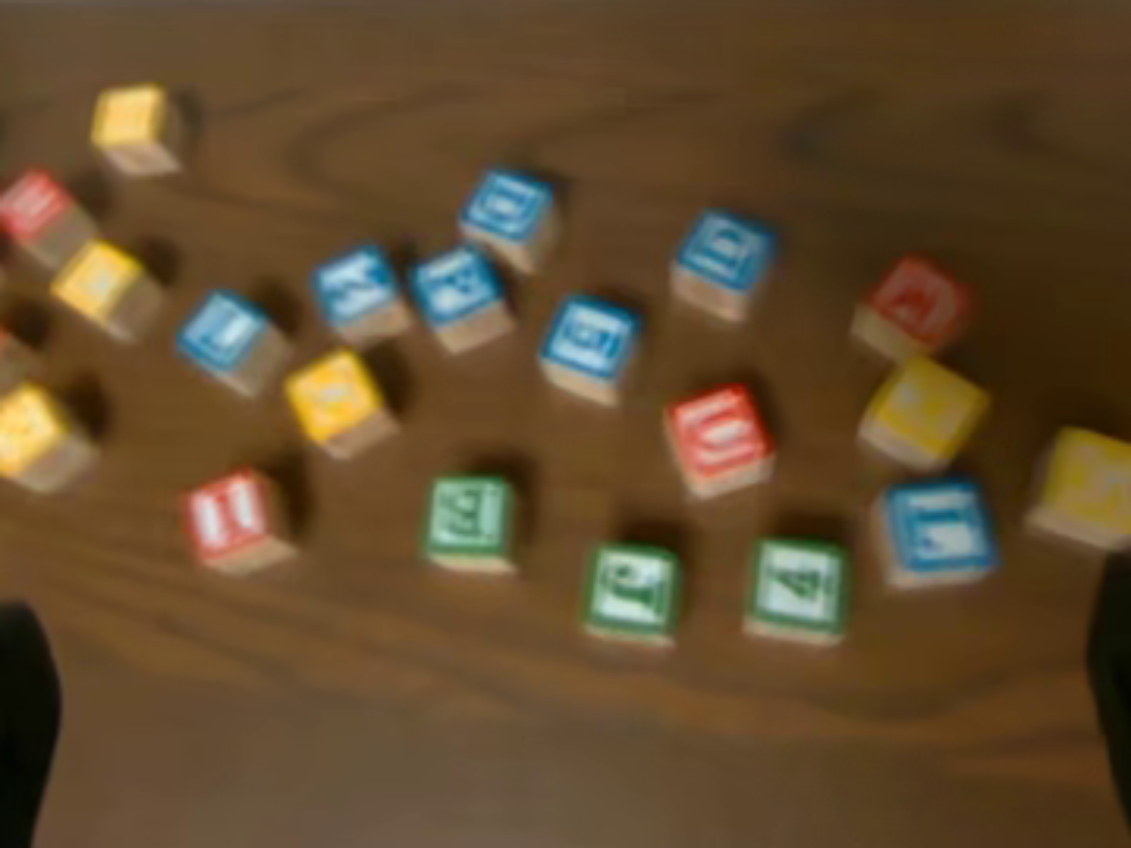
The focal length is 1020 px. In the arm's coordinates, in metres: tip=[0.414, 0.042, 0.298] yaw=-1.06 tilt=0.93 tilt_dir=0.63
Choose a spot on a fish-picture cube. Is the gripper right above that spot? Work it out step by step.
Fish-picture cube: at (925, 409)
Spot straight below the gripper: (676, 794)
Offset right in the picture ≈ 0.099 m
Offset up in the picture ≈ 0.127 m
Picture right, in the arm's axes = (cos(yaw), sin(yaw)) = (cos(-1.06), sin(-1.06)) = (0.489, -0.872)
Picture up, in the arm's axes = (-sin(yaw), cos(yaw)) = (0.872, 0.489)
Move = offset right × picture right + offset up × picture up = 0.099 × (0.489, -0.872) + 0.127 × (0.872, 0.489) = (0.159, -0.024) m
Goal = tip + move = (0.414, 0.042) + (0.159, -0.024) = (0.573, 0.018) m
Length of the move = √(0.159² + (-0.024)²) = 0.161 m
Lined up (within 0.02 m)? 0.161 ≥ 0.02, so no
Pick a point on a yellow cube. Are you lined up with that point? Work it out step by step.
Yellow cube: at (334, 391)
Spot straight below the gripper: (676, 794)
Offset right in the picture ≈ -0.129 m
Offset up in the picture ≈ 0.146 m
Picture right, in the arm's axes = (cos(yaw), sin(yaw)) = (cos(-1.06), sin(-1.06)) = (0.489, -0.872)
Picture up, in the arm's axes = (-sin(yaw), cos(yaw)) = (0.872, 0.489)
Move = offset right × picture right + offset up × picture up = -0.129 × (0.489, -0.872) + 0.146 × (0.872, 0.489) = (0.064, 0.184) m
Goal = tip + move = (0.414, 0.042) + (0.064, 0.184) = (0.478, 0.226) m
Length of the move = √(0.064² + 0.184²) = 0.195 m
Lined up (within 0.02 m)? 0.195 ≥ 0.02, so no
